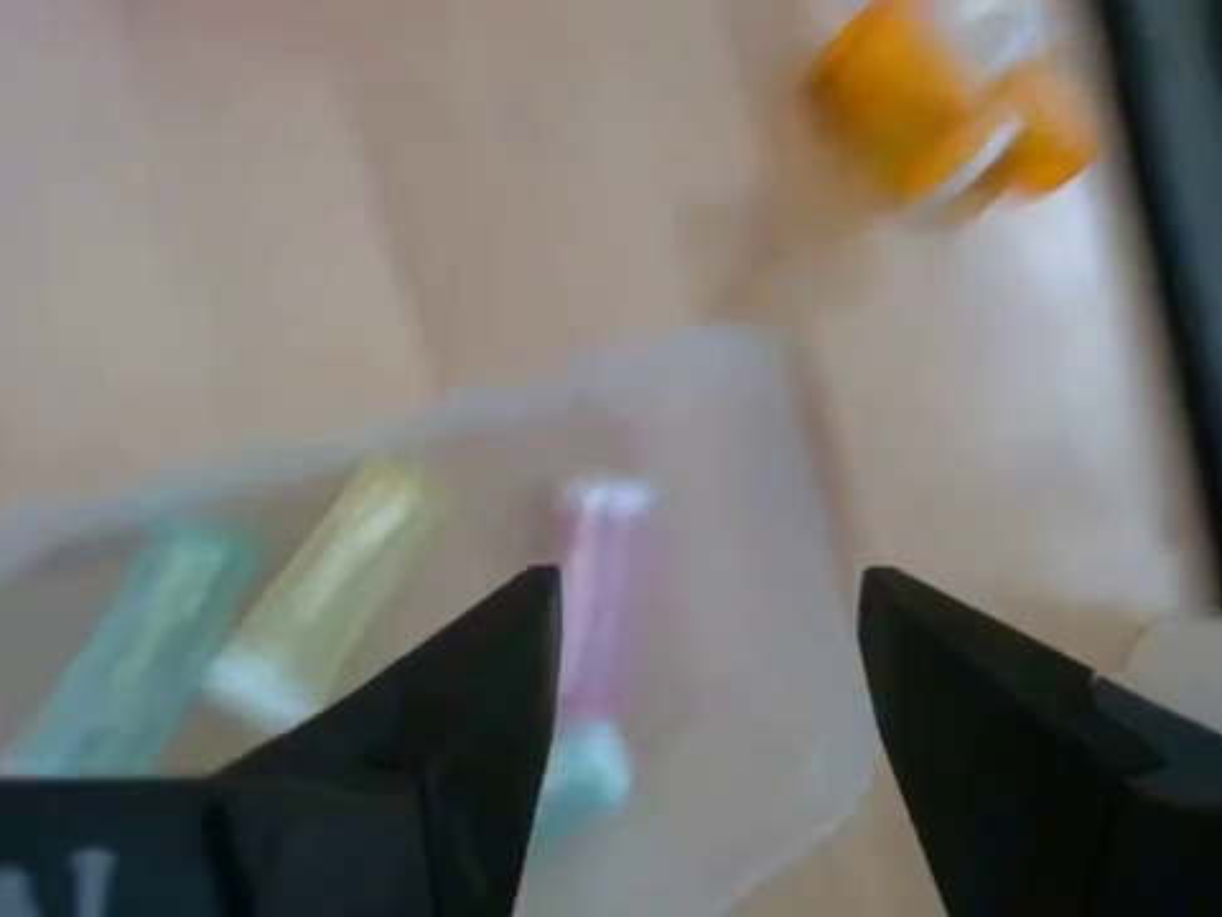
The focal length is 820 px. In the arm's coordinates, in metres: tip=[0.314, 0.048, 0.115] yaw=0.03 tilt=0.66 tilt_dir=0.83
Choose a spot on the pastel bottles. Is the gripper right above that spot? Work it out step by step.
Pastel bottles: pixel (352, 584)
Spot straight below the gripper: (464, 568)
Gap right in the image ~ -0.029 m
Gap up in the image ~ -0.003 m
Image right, in the arm's axes = (cos(yaw), sin(yaw)) = (cos(0.03), sin(0.03)) = (1.000, 0.030)
Image up, in the arm's axes = (-sin(yaw), cos(yaw)) = (-0.030, 1.000)
Move = gap right * image right + gap up * image up = -0.029 * (1.000, 0.030) + (-0.003) * (-0.030, 1.000) = (-0.029, -0.004) m
New position = tip + move = (0.314, 0.048) + (-0.029, -0.004) = (0.285, 0.044) m
Distance to move = sqrt((-0.029)**2 + (-0.004)**2) = 0.029 m
Lined up (within 0.02 m)? 0.029 >= 0.02, so no
